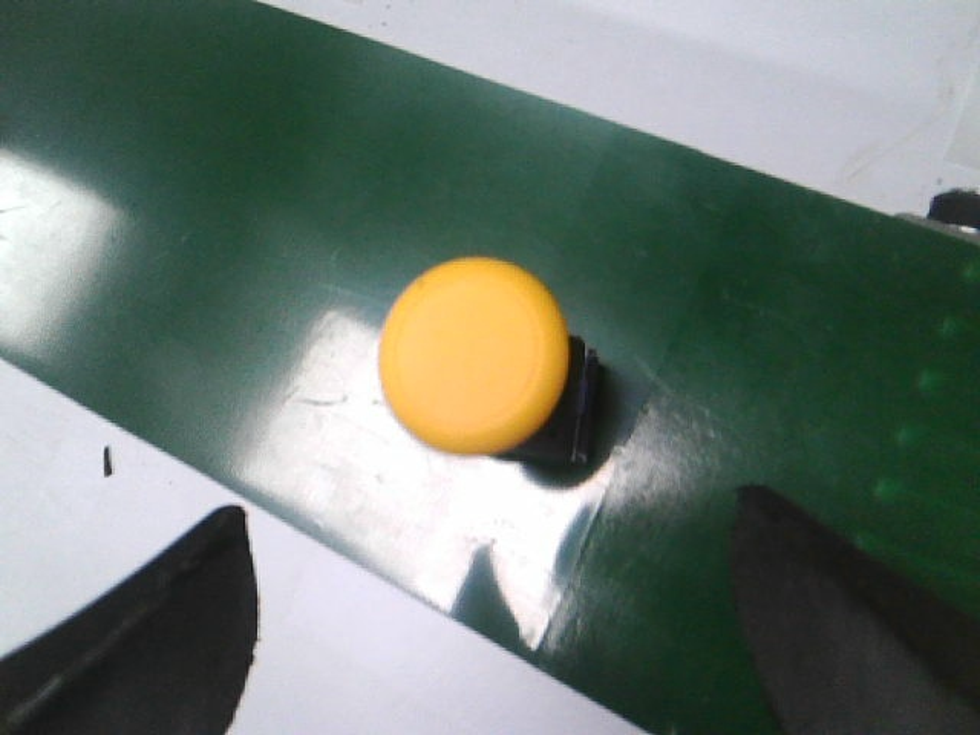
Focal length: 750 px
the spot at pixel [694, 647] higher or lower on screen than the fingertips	lower
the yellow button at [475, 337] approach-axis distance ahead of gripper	0.03 m
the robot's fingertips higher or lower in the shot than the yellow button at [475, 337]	lower
